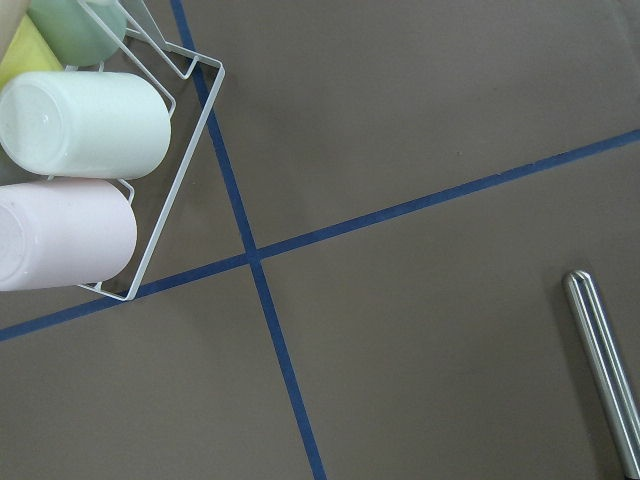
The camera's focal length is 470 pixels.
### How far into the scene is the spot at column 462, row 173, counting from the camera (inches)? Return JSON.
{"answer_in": 16.5}

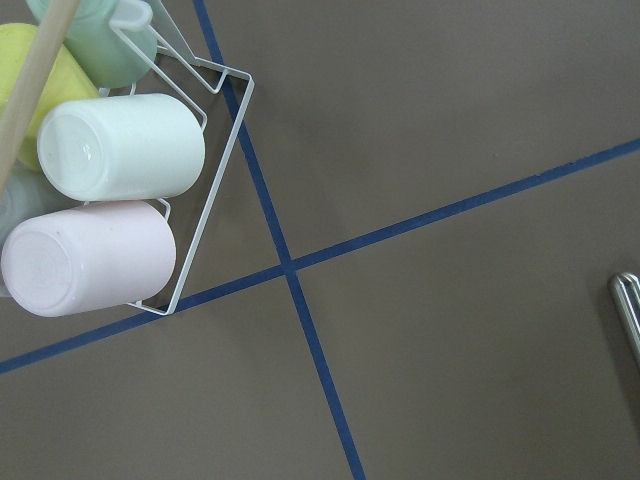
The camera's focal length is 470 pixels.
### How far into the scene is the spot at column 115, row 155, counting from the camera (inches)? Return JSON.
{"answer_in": 10.7}

